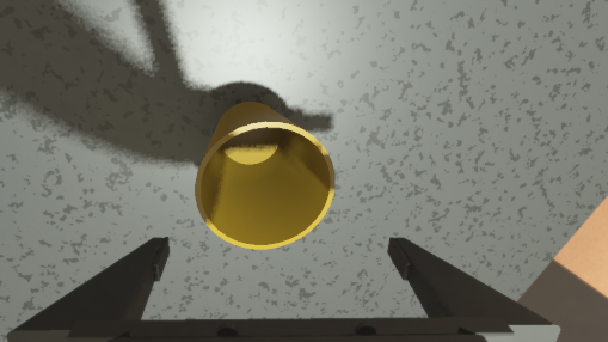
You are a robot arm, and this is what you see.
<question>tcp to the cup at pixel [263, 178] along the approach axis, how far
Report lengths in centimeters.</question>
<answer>13.5</answer>
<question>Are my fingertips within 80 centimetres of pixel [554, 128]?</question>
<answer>yes</answer>
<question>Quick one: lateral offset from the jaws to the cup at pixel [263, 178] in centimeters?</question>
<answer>left by 0.3</answer>
